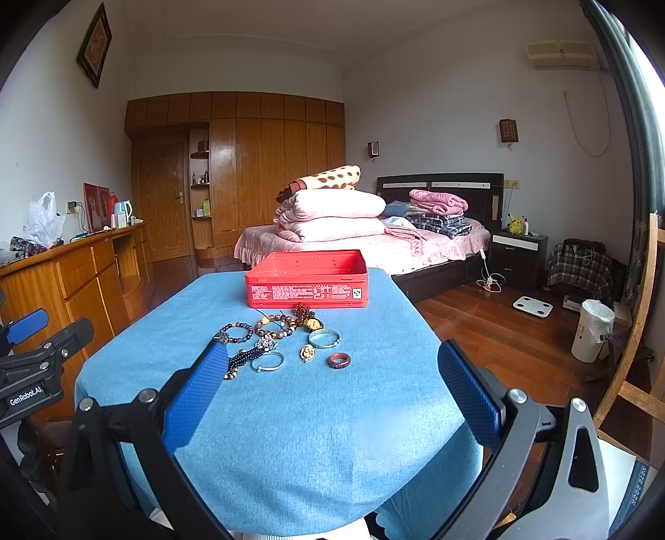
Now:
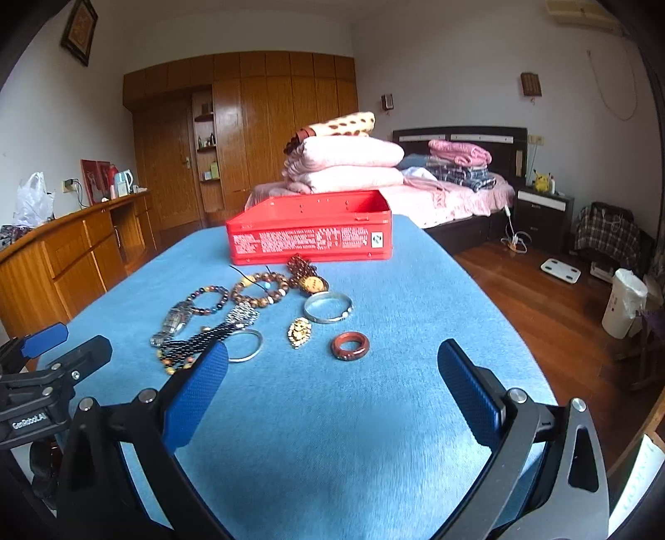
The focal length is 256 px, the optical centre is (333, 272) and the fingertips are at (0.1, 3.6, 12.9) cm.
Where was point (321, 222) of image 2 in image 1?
[317, 280]
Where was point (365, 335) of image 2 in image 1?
[348, 355]
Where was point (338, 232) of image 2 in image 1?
[329, 288]
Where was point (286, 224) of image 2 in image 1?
[292, 281]
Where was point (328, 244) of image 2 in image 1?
[322, 296]
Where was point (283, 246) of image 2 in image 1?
[289, 296]
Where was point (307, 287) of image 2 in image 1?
[309, 326]
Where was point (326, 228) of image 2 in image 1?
[320, 285]
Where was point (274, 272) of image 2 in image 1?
[284, 315]
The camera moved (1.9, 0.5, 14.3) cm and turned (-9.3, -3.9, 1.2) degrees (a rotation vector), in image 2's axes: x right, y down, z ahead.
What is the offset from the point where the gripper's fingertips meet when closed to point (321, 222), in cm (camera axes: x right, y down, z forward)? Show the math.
In image 1: (317, 280)
Lens distortion: too large to triangulate
Depth ≈ 34.4 cm
Right of the camera = (x - centre x) * depth / focal length = (321 - 333) * 34.4 / 256 = -1.6 cm
Down from the camera = (y - centre y) * depth / focal length = (222 - 272) * 34.4 / 256 = -6.7 cm
Offset = (right, down, depth) - fingertips = (-1.6, -6.7, 34.4) - (0.1, 3.6, 12.9) = (-1.7, -10.3, 21.5) cm
Between the fingers? no
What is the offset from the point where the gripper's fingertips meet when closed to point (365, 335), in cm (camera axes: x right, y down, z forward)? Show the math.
In image 1: (348, 355)
Lens distortion: too large to triangulate
Depth ≈ 20.2 cm
Right of the camera ≈ 2.6 cm
Down from the camera ≈ 5.2 cm
Offset = (right, down, depth) - fingertips = (2.6, 5.2, 20.2) - (0.1, 3.6, 12.9) = (2.5, 1.6, 7.3) cm
Between the fingers? no
